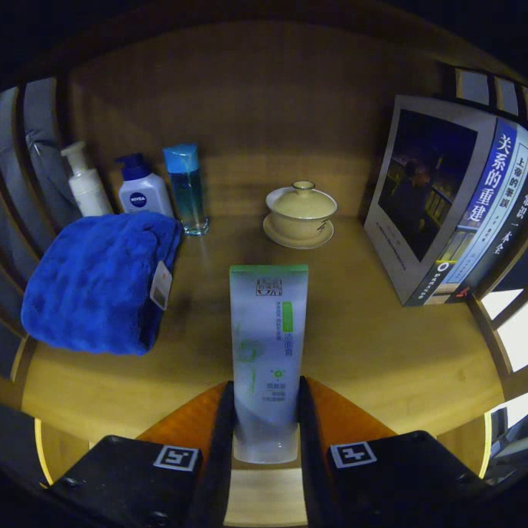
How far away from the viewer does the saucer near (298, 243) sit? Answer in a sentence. From the viewpoint of this photo, the saucer near (298, 243) is 30.5 centimetres away.
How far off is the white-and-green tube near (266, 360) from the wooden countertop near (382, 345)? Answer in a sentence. The white-and-green tube near (266, 360) lies at a distance from the wooden countertop near (382, 345) of about 15.9 centimetres.
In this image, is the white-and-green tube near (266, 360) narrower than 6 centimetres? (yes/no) yes
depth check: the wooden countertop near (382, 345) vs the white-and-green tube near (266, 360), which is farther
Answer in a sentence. Of the wooden countertop near (382, 345) and the white-and-green tube near (266, 360), the one sitting further away is the wooden countertop.
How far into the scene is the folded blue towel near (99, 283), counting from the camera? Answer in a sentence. Measured from the camera, the folded blue towel near (99, 283) is 20.3 centimetres away.
